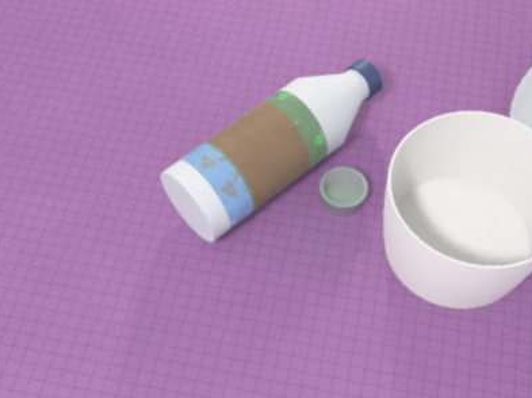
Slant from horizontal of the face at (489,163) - 84 degrees
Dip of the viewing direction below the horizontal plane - 58 degrees
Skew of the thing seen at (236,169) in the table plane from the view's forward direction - 52 degrees
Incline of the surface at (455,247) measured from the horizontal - 0 degrees
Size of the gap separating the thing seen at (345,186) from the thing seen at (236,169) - 1 cm
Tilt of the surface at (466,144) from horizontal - 85 degrees
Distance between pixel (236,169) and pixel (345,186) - 10 cm
